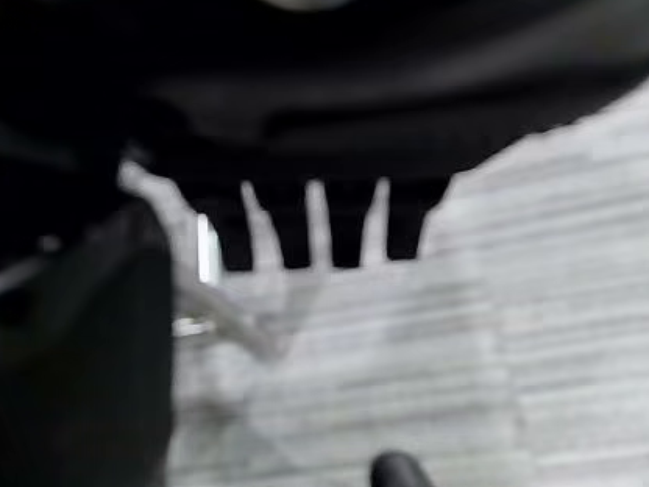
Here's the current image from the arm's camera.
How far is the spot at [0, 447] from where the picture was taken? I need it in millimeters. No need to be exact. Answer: 76 mm
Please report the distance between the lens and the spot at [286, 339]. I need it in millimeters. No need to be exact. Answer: 651 mm
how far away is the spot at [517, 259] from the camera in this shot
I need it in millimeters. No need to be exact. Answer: 598 mm
